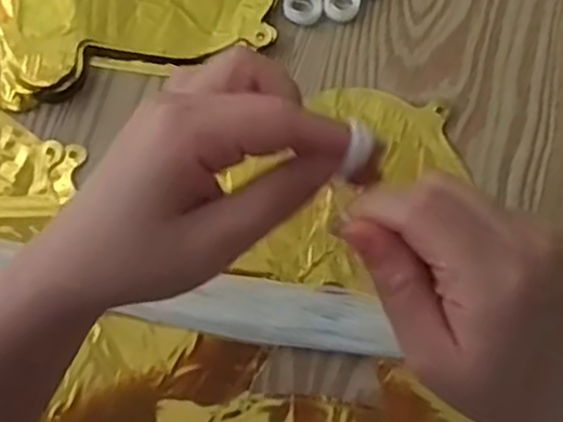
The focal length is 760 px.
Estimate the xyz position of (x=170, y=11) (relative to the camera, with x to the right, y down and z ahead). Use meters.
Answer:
(-0.072, -0.130, 0.503)

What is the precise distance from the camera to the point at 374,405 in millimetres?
426

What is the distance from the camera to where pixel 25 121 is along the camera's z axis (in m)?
0.484

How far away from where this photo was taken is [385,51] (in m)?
0.499

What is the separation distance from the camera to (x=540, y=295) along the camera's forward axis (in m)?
0.238

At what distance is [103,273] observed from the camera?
0.252 m

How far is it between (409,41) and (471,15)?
1.87 inches

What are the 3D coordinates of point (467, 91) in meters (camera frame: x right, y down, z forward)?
(0.121, -0.077, 0.490)

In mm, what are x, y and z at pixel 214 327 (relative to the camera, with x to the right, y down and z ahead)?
(-38, 67, 434)

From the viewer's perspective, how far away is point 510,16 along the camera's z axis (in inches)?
20.05

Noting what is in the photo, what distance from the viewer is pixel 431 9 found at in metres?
0.510

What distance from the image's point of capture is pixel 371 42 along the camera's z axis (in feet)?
1.640

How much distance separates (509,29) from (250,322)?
0.262 metres

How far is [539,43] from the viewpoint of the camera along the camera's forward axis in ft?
1.647
